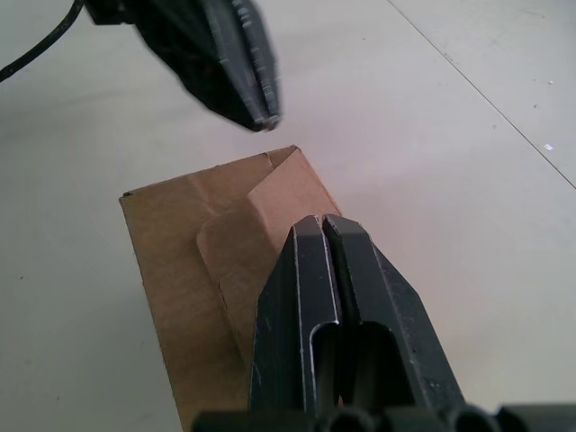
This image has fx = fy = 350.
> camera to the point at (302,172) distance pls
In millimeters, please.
129 millimeters
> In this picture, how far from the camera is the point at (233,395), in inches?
3.4 inches
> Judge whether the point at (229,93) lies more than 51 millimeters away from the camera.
yes
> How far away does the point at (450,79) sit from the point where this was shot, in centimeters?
27.5 centimeters
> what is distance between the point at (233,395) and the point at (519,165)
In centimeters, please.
23.5 centimeters
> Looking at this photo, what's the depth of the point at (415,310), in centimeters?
6.3 centimeters
